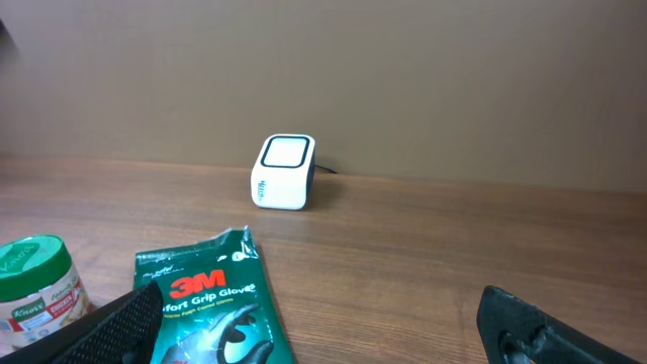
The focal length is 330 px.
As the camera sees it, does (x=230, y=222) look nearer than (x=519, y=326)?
No

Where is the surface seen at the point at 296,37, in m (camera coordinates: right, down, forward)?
(-0.040, -0.241, 0.553)

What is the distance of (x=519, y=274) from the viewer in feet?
1.227

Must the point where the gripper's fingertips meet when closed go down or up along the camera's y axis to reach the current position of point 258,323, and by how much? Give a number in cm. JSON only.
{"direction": "down", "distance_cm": 9.4}

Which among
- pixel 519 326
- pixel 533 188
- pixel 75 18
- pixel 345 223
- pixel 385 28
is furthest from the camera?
pixel 75 18

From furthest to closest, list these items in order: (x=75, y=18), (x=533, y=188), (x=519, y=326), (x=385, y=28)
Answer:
(x=75, y=18), (x=533, y=188), (x=385, y=28), (x=519, y=326)

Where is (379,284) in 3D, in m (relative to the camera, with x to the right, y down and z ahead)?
(0.066, 0.116, 0.365)

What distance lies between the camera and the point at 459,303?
13.25 inches

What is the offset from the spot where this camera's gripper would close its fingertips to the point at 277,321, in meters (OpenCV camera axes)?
(-0.040, 0.096, 0.211)

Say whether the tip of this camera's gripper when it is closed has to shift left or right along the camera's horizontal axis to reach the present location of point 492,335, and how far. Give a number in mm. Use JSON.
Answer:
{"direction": "right", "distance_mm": 46}

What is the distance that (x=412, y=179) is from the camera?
0.613 meters

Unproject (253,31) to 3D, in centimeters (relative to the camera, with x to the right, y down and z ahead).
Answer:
(-11.6, -25.7, 56.4)

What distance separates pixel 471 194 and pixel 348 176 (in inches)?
8.62

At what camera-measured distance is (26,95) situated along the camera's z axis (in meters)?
0.722

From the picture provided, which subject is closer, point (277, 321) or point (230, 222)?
point (277, 321)

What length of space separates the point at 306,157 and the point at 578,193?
460 mm

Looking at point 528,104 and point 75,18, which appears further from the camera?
point 75,18

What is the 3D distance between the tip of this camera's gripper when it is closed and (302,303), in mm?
265

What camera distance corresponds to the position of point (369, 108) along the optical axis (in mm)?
580

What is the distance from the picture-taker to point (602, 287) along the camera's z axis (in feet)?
1.154

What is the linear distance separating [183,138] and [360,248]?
0.462 meters

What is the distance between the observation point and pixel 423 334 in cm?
30.4

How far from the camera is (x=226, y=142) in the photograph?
2.194ft

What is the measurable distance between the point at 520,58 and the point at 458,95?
0.329 feet

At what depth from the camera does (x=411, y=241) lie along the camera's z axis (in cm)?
43.8

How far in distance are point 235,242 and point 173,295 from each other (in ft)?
0.322

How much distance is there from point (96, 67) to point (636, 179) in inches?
39.67
